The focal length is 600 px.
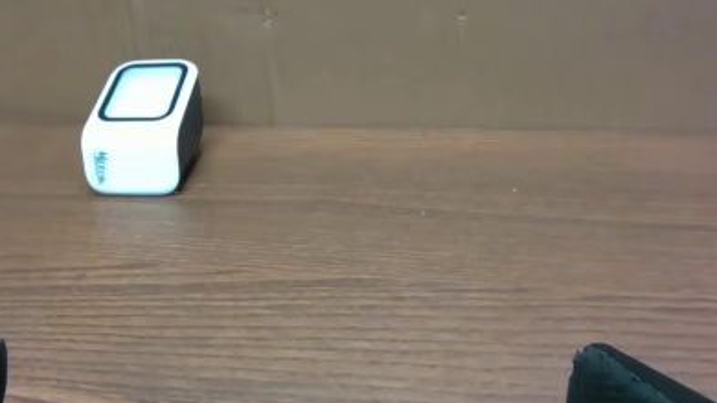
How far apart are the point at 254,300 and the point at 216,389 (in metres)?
0.077

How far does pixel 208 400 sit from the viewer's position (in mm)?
327

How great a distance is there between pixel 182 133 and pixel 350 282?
0.218m

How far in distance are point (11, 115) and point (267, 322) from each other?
0.526 m

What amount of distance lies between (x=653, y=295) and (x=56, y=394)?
1.207 feet

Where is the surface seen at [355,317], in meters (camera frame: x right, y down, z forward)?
(-0.003, 0.072, 0.386)

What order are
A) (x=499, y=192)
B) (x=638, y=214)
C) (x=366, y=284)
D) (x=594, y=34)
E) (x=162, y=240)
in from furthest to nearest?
(x=594, y=34) > (x=499, y=192) > (x=638, y=214) > (x=162, y=240) > (x=366, y=284)

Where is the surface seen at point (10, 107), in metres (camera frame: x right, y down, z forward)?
(-0.436, -0.116, 0.692)

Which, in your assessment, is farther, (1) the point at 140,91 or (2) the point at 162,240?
(1) the point at 140,91

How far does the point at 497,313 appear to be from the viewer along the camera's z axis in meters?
0.390

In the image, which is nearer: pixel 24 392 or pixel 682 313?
pixel 24 392

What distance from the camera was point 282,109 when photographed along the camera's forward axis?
0.652 metres

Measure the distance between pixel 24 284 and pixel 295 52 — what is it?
0.346 metres

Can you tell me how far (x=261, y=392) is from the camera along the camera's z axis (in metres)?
0.332

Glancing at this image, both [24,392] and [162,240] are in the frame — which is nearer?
[24,392]

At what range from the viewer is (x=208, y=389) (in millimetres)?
333

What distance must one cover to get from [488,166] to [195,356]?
1.067 feet

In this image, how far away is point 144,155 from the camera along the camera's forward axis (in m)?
0.501

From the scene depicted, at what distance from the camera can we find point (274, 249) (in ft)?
1.478

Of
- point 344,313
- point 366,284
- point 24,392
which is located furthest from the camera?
point 366,284

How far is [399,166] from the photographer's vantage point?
22.35 inches

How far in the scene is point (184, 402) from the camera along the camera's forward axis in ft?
1.067

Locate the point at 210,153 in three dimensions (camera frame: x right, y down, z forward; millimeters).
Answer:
(-153, -49, 599)
